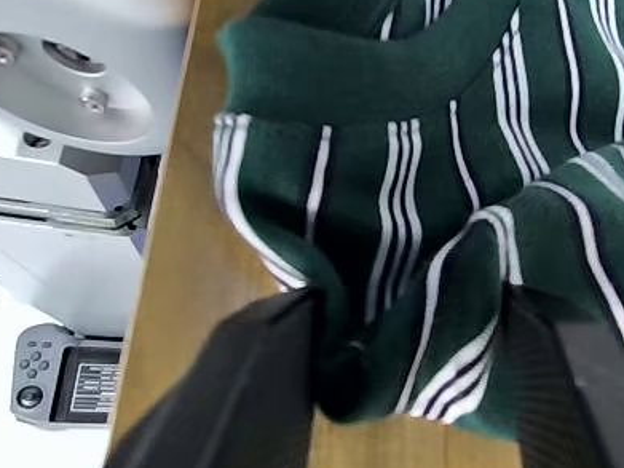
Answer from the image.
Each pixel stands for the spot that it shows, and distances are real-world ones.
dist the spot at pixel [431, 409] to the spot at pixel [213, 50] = 95 mm.
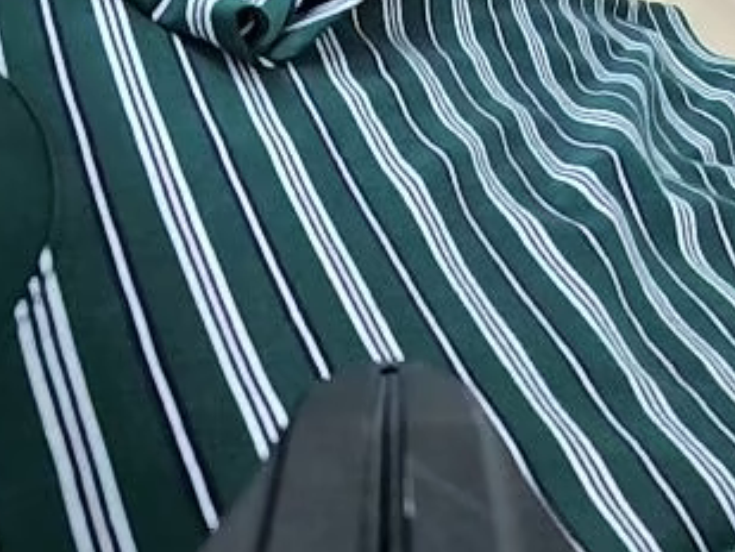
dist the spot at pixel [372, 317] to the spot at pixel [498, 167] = 101 mm.
